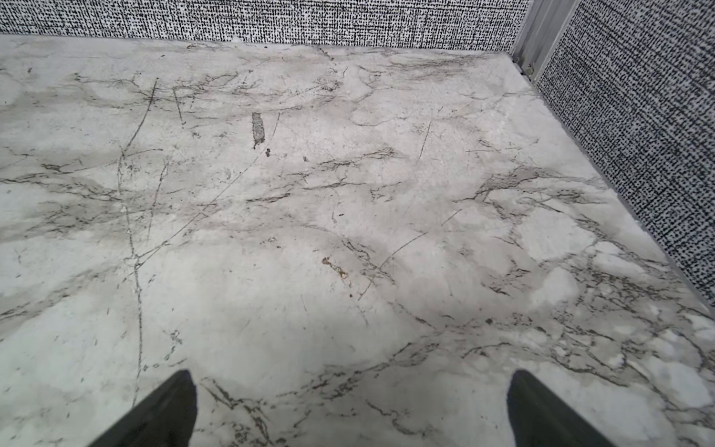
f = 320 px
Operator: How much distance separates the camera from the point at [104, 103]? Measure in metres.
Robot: The depth is 0.268 metres.
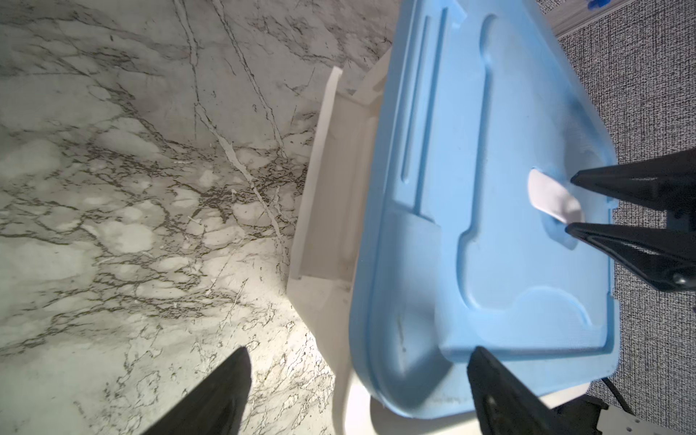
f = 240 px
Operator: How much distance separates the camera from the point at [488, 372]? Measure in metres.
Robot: The depth is 0.081 metres.
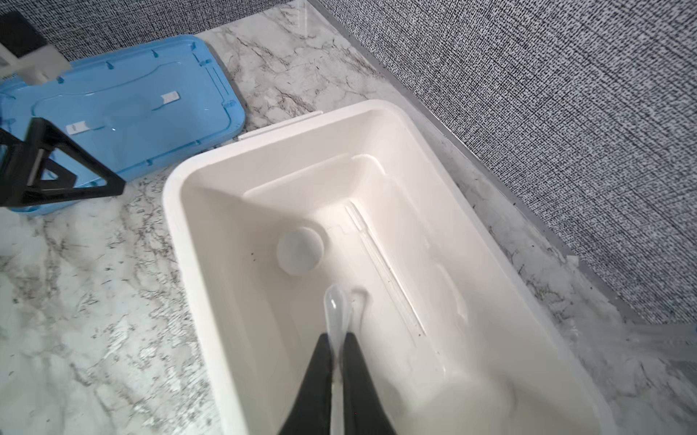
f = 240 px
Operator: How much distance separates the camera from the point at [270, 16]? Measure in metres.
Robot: The depth is 0.550 metres.
